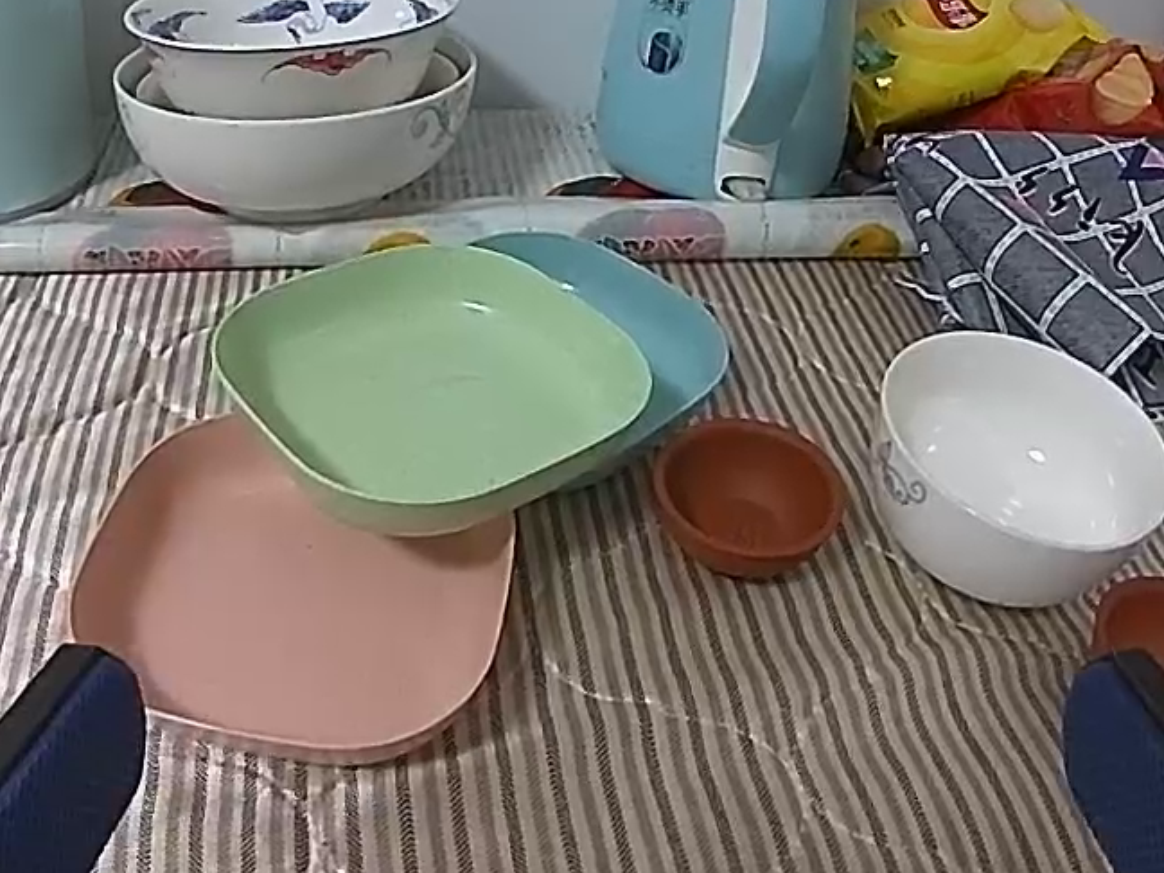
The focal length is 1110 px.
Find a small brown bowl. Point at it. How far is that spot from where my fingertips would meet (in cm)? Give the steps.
Where the fingertips would meet: pixel (605, 630), depth ≈ 13.1 cm
Small brown bowl: pixel (749, 500), depth ≈ 42.5 cm
Forward = object depth - fingertip depth = 42.5 - 13.1 = 29.4 cm
Right of the fingertips ≈ 5.6 cm
Down from the fingertips ≈ 2.7 cm
Distance = √(forward² + right² + down²) = √(29.4² + 5.6² + 2.7²) = 30.1 cm
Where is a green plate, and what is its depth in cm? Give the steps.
Pixel: (430, 385)
Edge pixels: (275, 447), (597, 313)
Apparent size = √((597 - 275)² + (447 - 313)²) = 349 px
Actual size ≈ 13.2 cm
Depth = focal length · actual size / apparent size = 1110 · 13.2 / 349 = 42.0 cm
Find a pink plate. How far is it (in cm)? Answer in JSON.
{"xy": [281, 629], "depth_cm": 35.3}
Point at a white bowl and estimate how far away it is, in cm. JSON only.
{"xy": [1019, 475], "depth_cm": 43.0}
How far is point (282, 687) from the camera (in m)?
0.335
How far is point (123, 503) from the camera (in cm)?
36.0
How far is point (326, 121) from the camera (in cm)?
48.6
